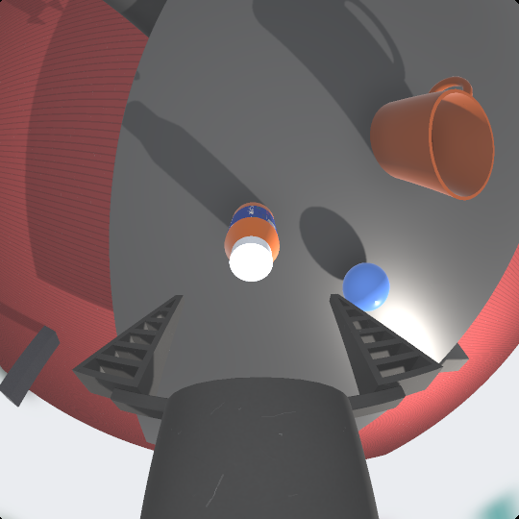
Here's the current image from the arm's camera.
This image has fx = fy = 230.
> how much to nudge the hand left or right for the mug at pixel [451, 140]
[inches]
Right 8.0 inches.
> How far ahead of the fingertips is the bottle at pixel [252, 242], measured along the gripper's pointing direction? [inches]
1.3 inches.
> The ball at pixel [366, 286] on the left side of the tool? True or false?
False.
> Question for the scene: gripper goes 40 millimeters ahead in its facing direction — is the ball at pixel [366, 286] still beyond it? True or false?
True.
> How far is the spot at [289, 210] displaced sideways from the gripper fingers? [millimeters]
Right 34 millimeters.
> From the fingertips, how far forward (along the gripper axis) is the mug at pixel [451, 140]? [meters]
0.085 meters.
